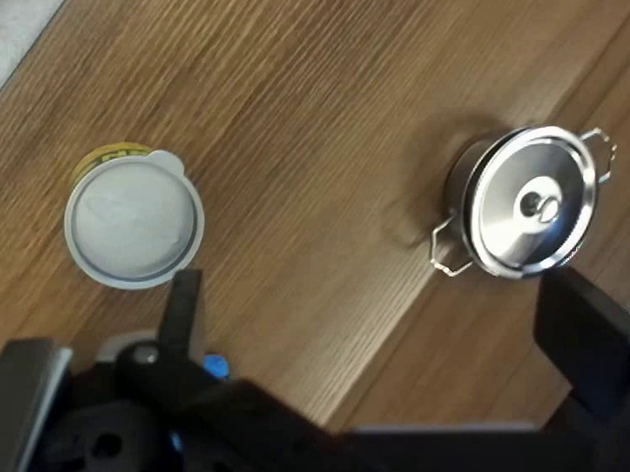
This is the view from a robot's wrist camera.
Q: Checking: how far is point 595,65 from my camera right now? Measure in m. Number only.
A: 0.429
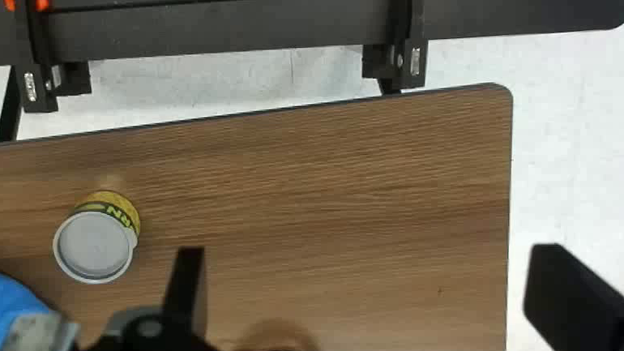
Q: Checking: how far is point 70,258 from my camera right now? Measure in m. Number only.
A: 0.497
